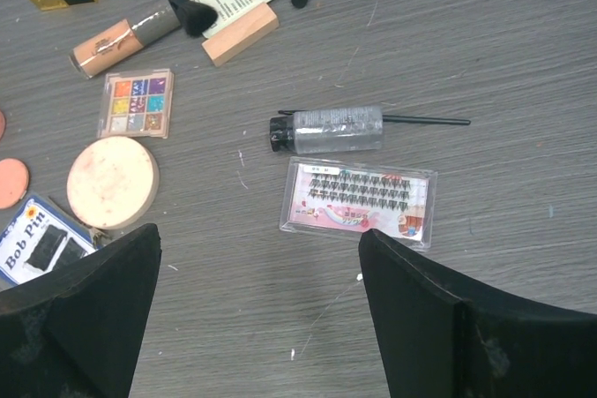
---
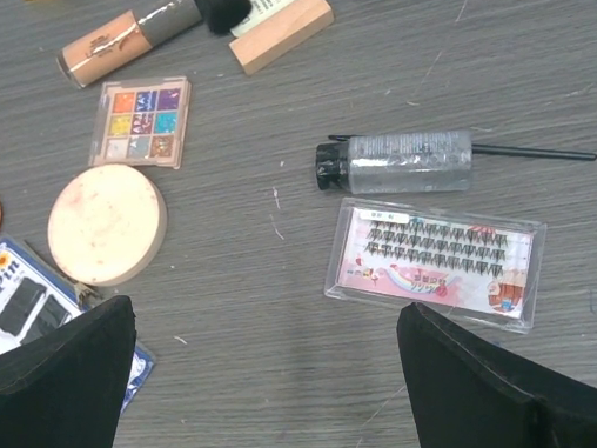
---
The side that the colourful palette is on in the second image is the left.
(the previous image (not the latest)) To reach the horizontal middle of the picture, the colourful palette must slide right.
